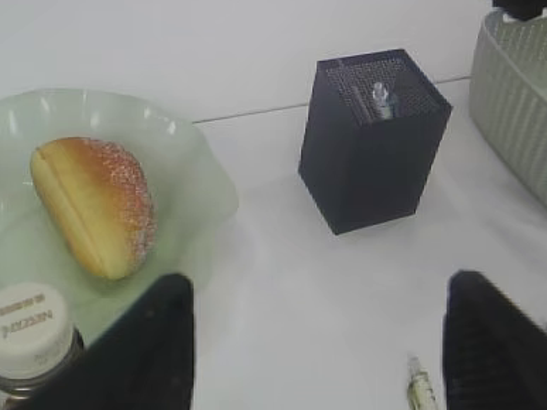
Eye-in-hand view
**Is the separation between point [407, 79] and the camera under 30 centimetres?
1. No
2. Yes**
1. No

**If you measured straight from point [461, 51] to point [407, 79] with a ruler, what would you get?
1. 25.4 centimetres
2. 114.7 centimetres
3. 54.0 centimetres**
1. 25.4 centimetres

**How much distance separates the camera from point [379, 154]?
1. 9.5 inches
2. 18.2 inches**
2. 18.2 inches

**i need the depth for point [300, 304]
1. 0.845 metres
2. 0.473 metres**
2. 0.473 metres

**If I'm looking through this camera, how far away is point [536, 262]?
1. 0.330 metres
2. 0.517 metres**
2. 0.517 metres

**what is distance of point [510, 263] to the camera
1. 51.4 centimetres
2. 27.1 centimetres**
1. 51.4 centimetres

